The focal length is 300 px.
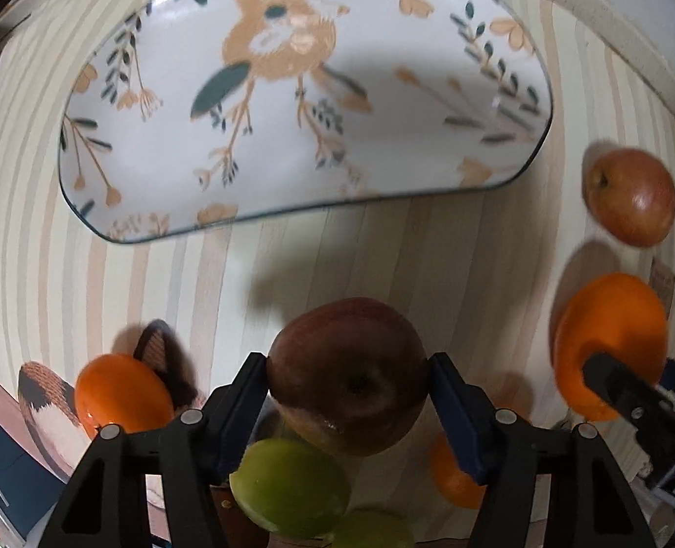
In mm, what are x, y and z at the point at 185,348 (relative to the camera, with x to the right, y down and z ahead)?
(-72, 35, 126)

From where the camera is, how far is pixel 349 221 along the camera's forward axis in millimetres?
125

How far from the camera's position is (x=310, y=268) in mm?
126

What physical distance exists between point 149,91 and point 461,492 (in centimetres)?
25.6

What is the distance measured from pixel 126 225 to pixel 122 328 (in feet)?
0.179

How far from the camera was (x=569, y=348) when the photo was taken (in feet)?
0.324

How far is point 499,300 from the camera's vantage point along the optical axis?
130 mm

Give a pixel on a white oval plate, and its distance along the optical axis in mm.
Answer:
[384, 151], 114 mm

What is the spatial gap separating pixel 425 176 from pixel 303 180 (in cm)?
4.8

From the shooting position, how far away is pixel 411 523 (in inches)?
5.49

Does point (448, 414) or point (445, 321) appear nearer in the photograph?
point (448, 414)

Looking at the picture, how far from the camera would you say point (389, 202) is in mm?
125

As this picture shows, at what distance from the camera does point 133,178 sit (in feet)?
0.369

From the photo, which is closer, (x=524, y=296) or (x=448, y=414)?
(x=448, y=414)

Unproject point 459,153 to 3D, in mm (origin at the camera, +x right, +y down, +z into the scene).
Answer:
(51, -51, 112)

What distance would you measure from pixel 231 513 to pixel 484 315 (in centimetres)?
18.5

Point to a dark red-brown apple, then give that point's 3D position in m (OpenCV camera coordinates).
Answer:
(349,337), at (0.004, 0.020, 0.095)

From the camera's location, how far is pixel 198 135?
0.370 ft

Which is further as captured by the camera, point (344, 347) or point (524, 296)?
point (524, 296)
